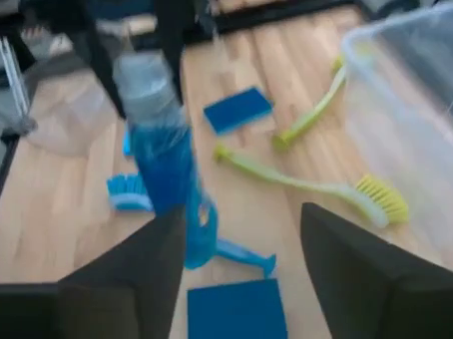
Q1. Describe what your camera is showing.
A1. A blurry view of a table with blue and green brushes, blue sponge-like pieces, a blue object that looks like a spray bottle, and a clear container at the right.

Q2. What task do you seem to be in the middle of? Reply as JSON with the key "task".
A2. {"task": "handling or sorting cleaning items on a table"}

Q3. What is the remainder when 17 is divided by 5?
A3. The remainder is 2, since 5 goes into 17 three times to make 15.

Q4. How far should you strafe to line up with the bottle at (x=165, y=151)? No need to be exact.
A4. left: 0.04 m

Q5. How far forward must the end effector still travel before its fingertips come level with the bottle at (x=165, y=151)? No need to be exact.
A5. 0.09 m

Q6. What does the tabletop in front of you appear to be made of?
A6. Light-coloured wood

